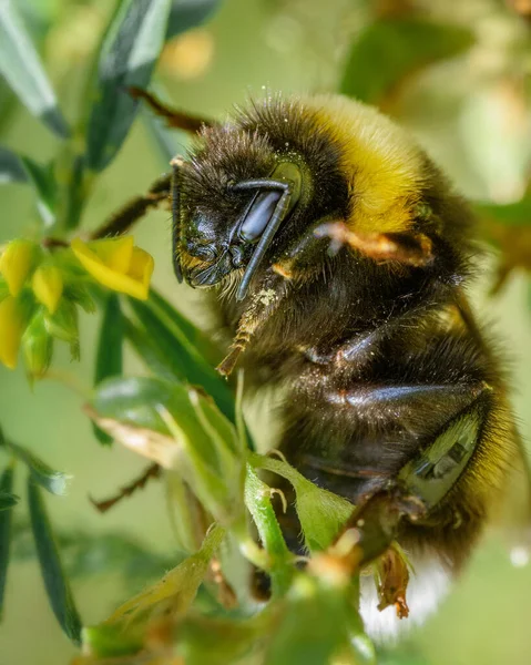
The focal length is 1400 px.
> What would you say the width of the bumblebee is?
0.9 cm
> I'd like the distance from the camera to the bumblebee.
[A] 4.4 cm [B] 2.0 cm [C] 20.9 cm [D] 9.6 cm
A
